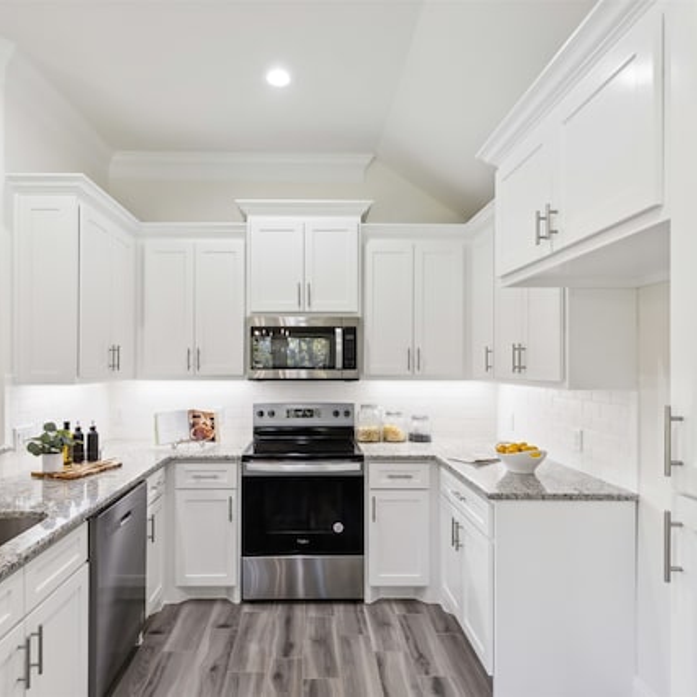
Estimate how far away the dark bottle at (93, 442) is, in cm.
285.5
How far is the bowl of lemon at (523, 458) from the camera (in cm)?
256.6
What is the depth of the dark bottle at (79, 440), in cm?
281.1
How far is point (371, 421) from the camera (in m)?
3.62
